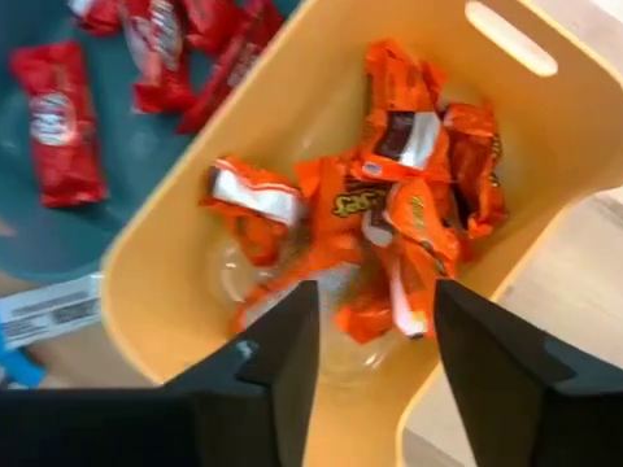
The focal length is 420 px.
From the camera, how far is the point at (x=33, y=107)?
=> 9.1 inches
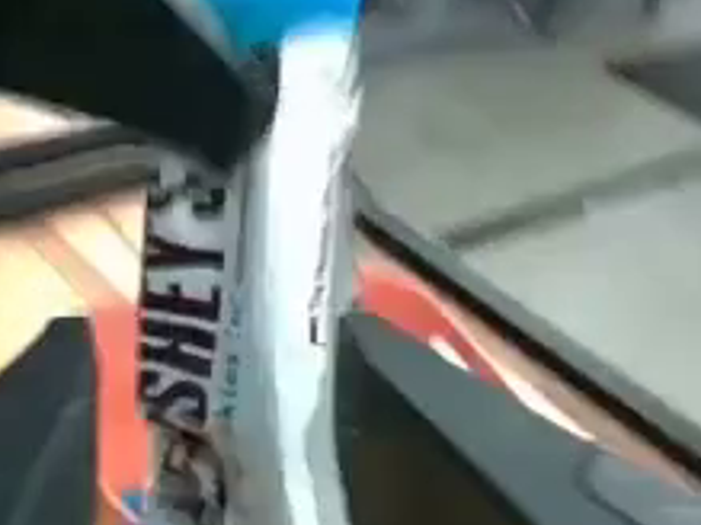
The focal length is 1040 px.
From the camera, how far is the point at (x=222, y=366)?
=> 5.6 inches
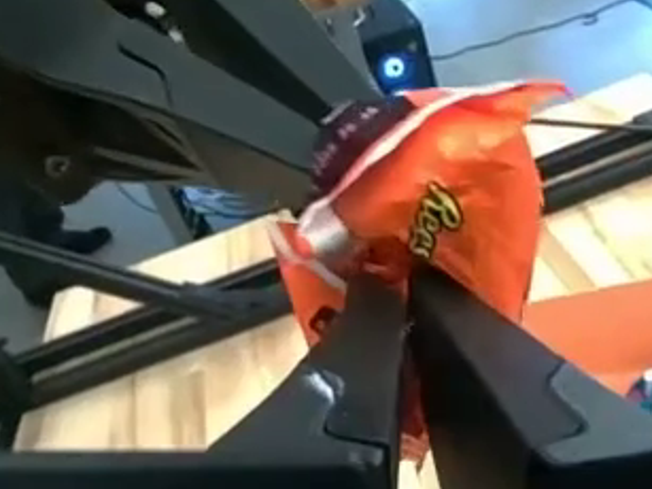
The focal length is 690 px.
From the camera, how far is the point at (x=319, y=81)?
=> 4.3 inches
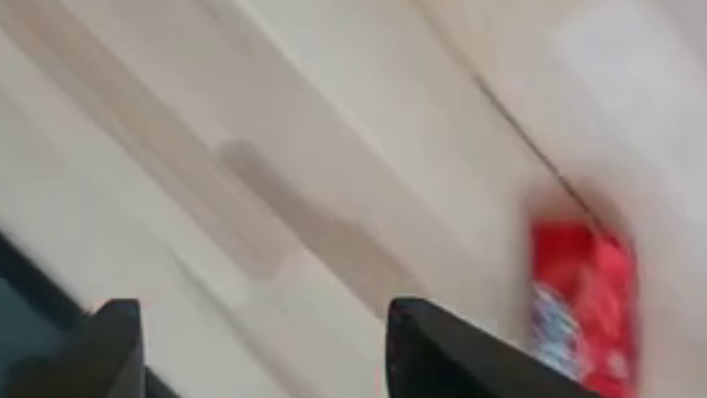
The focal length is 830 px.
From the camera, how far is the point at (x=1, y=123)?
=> 11.5 inches
